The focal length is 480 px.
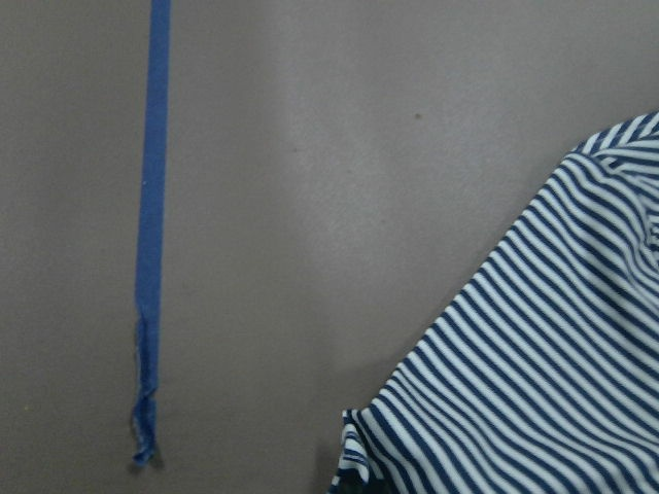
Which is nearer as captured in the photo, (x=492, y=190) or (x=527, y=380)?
(x=527, y=380)

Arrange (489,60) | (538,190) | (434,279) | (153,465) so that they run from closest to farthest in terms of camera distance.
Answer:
(153,465), (434,279), (538,190), (489,60)

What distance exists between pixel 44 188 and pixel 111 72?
6.5cm

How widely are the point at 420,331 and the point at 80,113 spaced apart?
0.582ft

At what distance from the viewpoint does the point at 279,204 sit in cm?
20.6

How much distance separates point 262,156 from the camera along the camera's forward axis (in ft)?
0.701

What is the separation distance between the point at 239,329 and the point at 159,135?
0.096m

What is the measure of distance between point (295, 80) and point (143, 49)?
0.245 ft

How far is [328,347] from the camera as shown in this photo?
0.185 meters

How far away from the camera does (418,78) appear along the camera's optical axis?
23.5 centimetres

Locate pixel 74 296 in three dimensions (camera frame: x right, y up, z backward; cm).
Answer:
(-9.9, -1.8, -18.6)

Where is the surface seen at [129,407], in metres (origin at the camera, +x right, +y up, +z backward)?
(-0.072, -0.057, -0.173)

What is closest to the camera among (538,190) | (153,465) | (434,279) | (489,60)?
(153,465)

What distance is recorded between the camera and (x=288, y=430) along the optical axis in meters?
0.174

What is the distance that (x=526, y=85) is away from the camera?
0.239m

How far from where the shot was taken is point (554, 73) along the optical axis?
0.243 m

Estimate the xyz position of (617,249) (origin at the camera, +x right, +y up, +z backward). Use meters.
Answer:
(0.119, 0.000, -0.199)

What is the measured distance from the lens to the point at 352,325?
18.9 cm

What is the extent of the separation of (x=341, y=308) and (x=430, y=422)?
54mm

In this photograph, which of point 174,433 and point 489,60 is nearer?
point 174,433

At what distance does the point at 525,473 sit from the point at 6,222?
0.221m

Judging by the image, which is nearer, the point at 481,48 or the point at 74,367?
the point at 74,367

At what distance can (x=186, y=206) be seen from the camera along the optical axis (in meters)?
0.203
